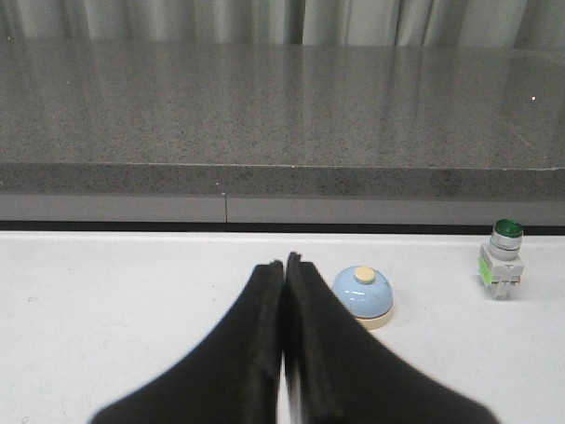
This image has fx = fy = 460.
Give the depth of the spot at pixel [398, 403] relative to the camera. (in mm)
~62 millimetres
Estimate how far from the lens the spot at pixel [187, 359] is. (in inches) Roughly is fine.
~3 inches
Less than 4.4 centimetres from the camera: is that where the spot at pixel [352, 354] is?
No
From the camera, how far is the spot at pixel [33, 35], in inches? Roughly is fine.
~42 inches
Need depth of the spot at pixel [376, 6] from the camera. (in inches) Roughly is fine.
~39 inches
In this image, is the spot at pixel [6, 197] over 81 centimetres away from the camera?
No
